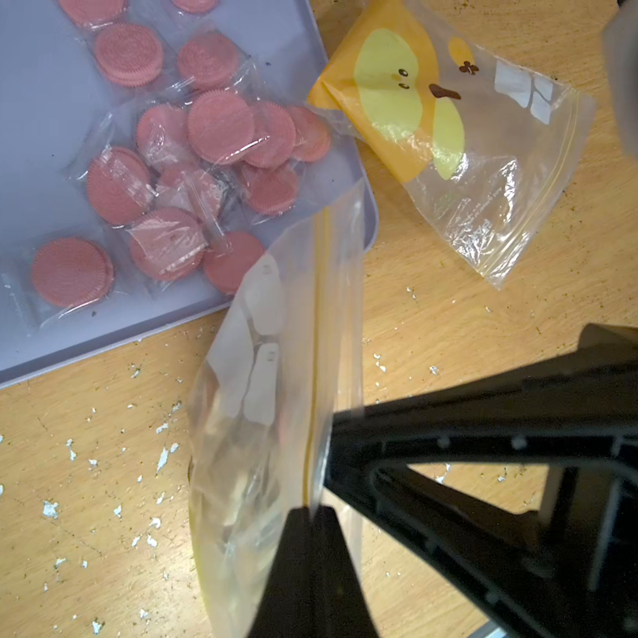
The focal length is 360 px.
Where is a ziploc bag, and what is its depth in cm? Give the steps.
Location: (478, 131)
Opposite edges: (334, 54), (556, 201)
Size in pixels = √((556 − 334)² + (201 − 54)²) = 266 px
Actual size ≈ 19.7 cm
Depth = focal length × actual size / size in pixels = 360 × 19.7 / 266 = 26.7 cm
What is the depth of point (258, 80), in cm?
24.5
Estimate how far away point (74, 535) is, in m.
0.237
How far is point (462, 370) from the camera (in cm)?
31.1
